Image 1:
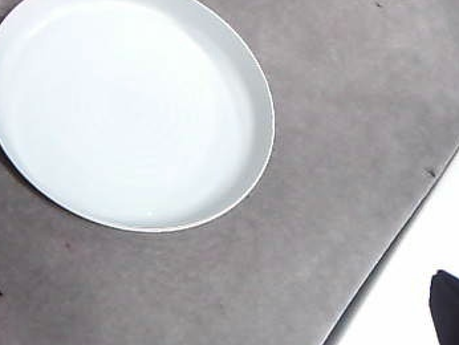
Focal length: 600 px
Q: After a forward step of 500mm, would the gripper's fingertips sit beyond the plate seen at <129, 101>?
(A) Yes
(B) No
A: A
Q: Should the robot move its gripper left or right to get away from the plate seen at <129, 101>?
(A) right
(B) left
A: A
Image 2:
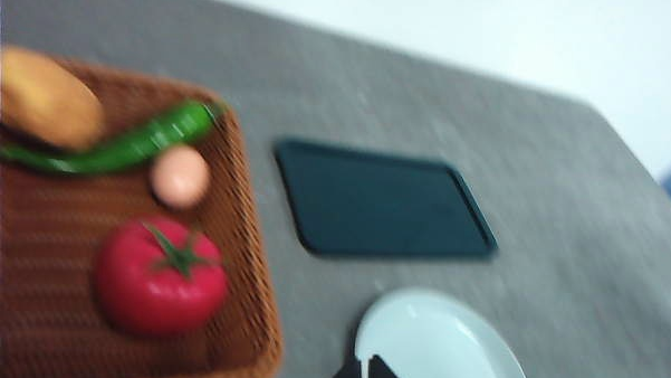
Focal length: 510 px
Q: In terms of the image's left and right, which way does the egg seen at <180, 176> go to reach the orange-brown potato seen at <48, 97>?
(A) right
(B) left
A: B
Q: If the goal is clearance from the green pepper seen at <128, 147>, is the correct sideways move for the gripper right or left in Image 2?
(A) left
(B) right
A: B
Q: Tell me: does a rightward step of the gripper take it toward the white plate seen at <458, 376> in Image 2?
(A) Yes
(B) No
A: A
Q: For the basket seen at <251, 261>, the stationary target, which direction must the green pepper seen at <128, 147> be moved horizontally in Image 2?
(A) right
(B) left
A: A
